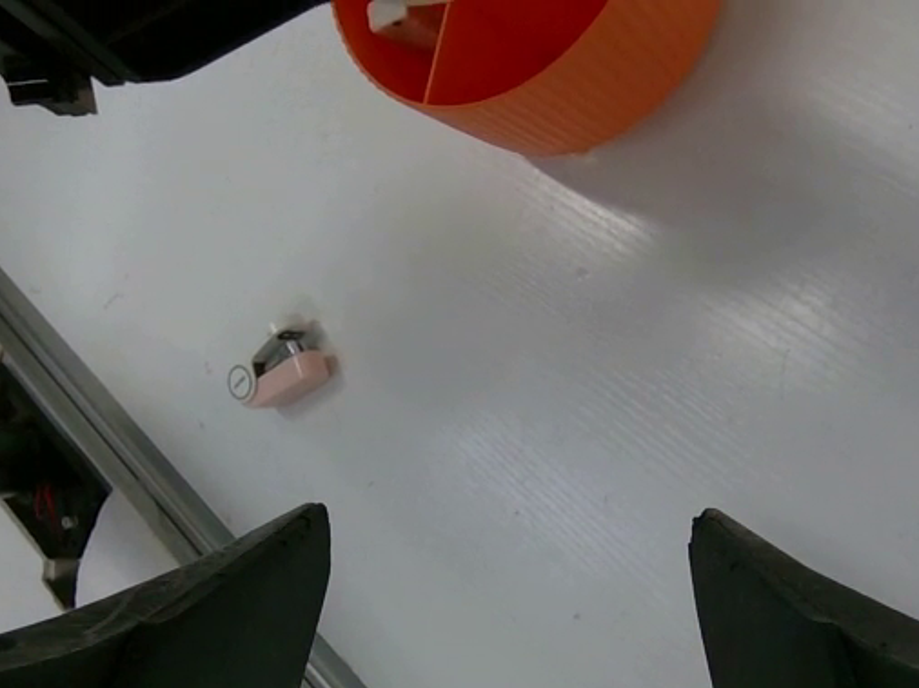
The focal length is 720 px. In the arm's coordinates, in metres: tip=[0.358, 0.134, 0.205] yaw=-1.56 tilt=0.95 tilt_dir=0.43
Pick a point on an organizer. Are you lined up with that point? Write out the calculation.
Organizer: pixel (538, 77)
Spot straight below the gripper: (737, 462)
Error right in the picture ≈ -0.045 m
Error up in the picture ≈ 0.137 m
Picture right, in the arm's axes = (cos(yaw), sin(yaw)) = (cos(-1.56), sin(-1.56)) = (0.011, -1.000)
Picture up, in the arm's axes = (-sin(yaw), cos(yaw)) = (1.000, 0.011)
Move = error right × picture right + error up × picture up = -0.045 × (0.011, -1.000) + 0.137 × (1.000, 0.011) = (0.137, 0.047) m
Goal = tip + move = (0.358, 0.134) + (0.137, 0.047) = (0.495, 0.181) m
Length of the move = √(0.137² + 0.047²) = 0.145 m
Lined up (within 0.02 m)? 0.145 ≥ 0.02, so no
